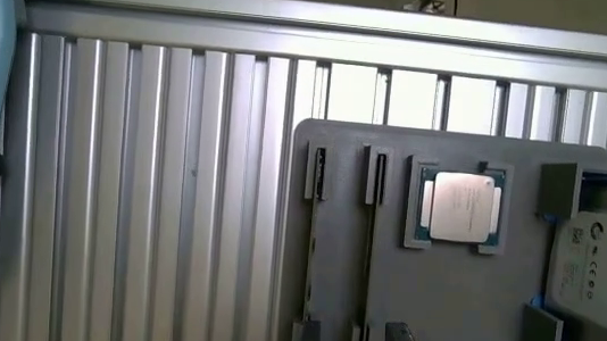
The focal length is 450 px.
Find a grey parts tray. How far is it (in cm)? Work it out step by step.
Position in the image: (354, 274)
Edge pixels: (283, 266), (540, 290)
Size in pixels = sqrt((540 - 283)**2 + (290 - 266)**2) = 258 px
True size ~ 17.2 cm
Distance = focal length * true size / size in pixels = 450 * 17.2 / 258 = 30.0 cm
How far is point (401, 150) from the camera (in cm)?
28.6
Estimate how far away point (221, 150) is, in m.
0.291
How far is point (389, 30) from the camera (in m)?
0.287
